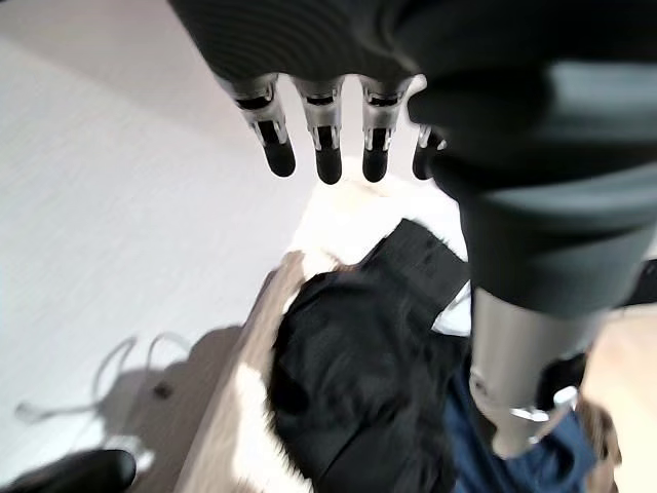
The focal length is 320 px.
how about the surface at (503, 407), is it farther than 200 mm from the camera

no

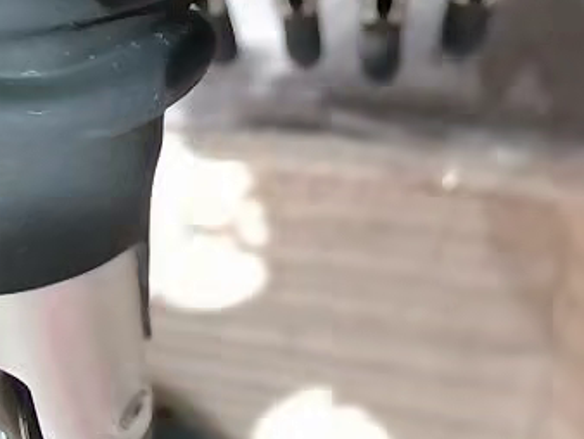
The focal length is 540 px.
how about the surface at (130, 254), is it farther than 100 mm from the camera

no

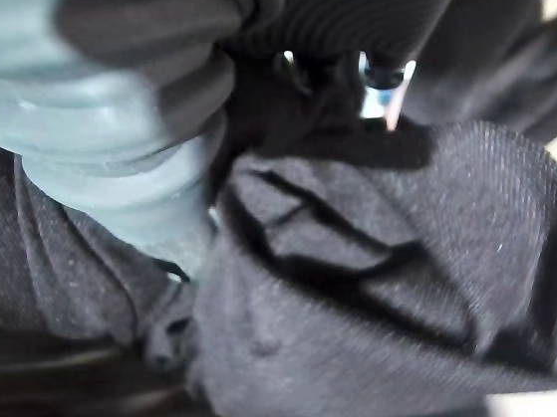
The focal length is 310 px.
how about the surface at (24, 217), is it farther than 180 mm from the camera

no

